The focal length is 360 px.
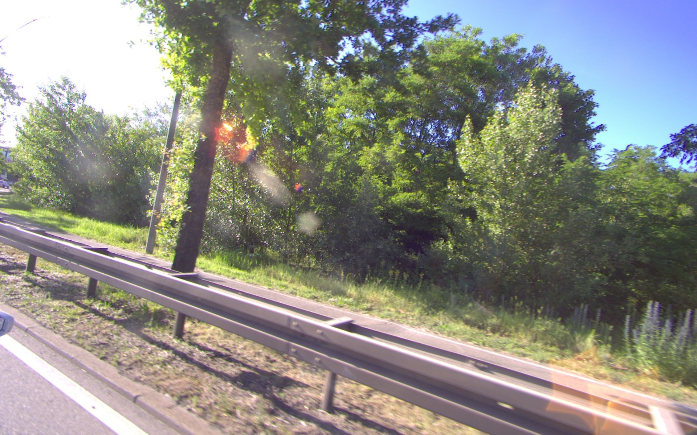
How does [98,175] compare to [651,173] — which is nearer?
[98,175]

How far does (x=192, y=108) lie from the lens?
501 cm

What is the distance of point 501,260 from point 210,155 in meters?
8.54

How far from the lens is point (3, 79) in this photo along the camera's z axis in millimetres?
10601

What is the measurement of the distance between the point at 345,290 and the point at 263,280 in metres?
2.22

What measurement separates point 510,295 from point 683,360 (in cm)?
513

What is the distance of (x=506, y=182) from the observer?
989 cm

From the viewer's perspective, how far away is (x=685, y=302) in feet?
29.9

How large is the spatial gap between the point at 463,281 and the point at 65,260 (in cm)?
891

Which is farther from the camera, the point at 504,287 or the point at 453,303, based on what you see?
the point at 504,287

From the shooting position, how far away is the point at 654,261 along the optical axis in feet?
32.6

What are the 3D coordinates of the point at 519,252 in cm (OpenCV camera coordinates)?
(512, 72, 1085)

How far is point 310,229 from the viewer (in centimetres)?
1184

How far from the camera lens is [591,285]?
8511mm

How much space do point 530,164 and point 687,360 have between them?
16.3ft

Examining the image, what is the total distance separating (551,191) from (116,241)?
47.3ft

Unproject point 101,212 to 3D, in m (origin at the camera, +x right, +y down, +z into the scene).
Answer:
(-14.61, -0.84, 21.02)

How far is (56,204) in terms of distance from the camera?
20545 millimetres

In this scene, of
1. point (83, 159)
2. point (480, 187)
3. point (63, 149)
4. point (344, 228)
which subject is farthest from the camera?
point (63, 149)

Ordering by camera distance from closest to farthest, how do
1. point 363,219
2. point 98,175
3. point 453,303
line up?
point 453,303
point 363,219
point 98,175

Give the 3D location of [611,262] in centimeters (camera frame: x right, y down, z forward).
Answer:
(682, 90, 934)

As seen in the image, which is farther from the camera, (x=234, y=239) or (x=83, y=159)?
(x=83, y=159)

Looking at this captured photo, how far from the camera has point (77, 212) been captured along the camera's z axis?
21501 mm
